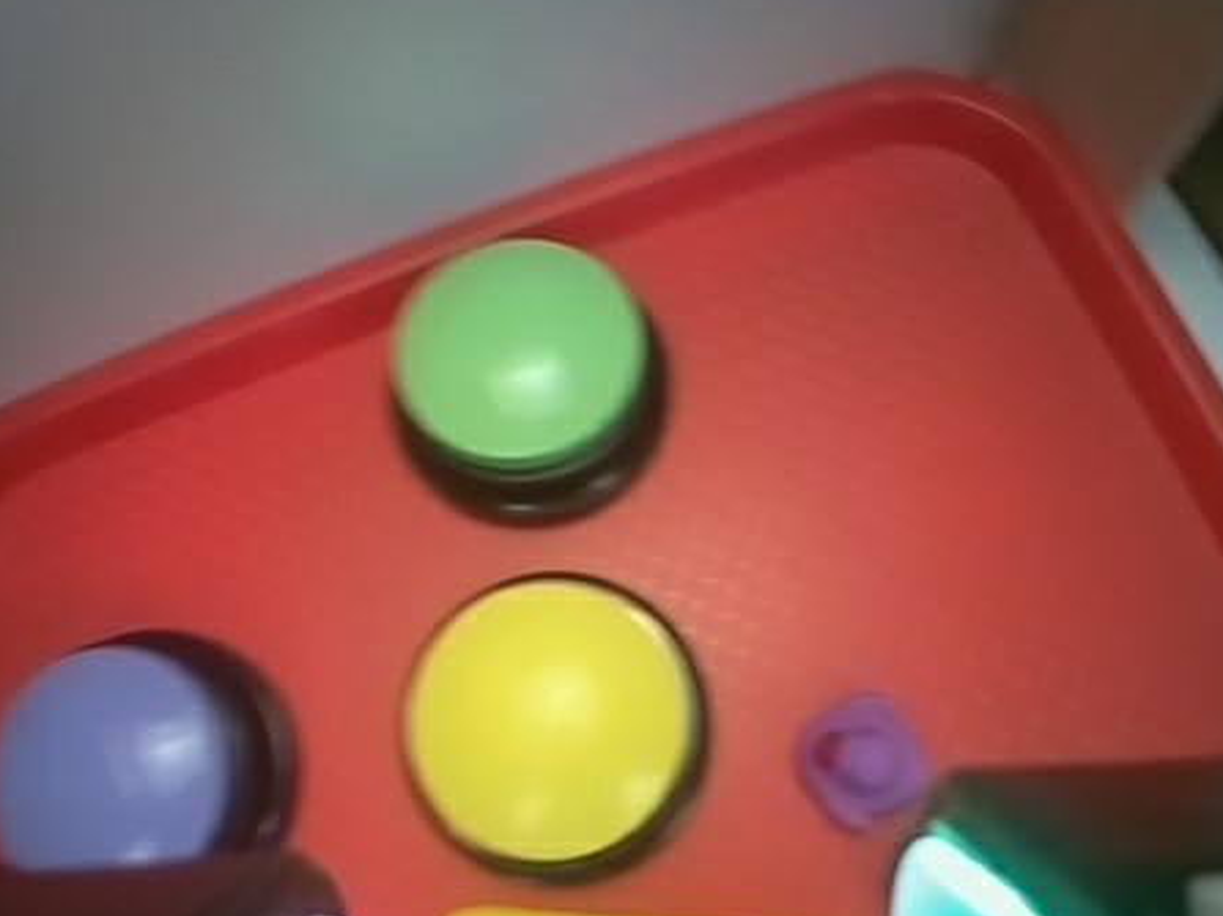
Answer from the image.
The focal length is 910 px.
With columns numbered from the right edge, is the column shift that would bring the red tray at 958,481 to the centre negative or positive?
positive
For someone standing behind the camera and looking the same way, is the red tray at 958,481 to their left or right?
right
